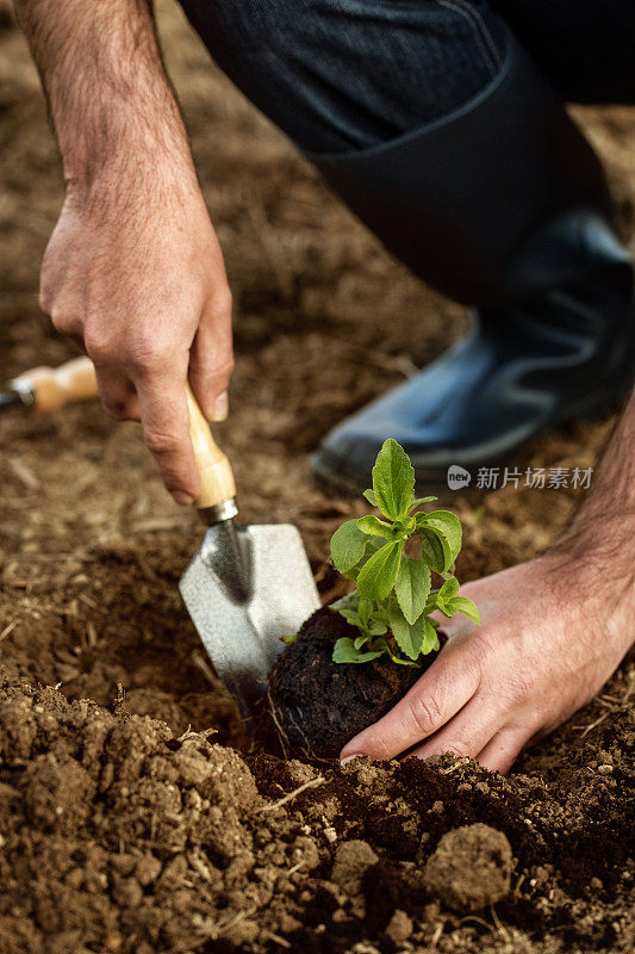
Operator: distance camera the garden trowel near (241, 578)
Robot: I'd estimate 0.83 meters.
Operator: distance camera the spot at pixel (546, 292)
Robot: I'd estimate 1.08 meters.
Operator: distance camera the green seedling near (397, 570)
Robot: I'd estimate 0.70 meters.
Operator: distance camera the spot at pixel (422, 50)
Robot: I'd estimate 0.92 meters.
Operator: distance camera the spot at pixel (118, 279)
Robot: I'd estimate 0.78 meters.
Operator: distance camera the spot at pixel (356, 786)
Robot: I'd estimate 0.71 meters.
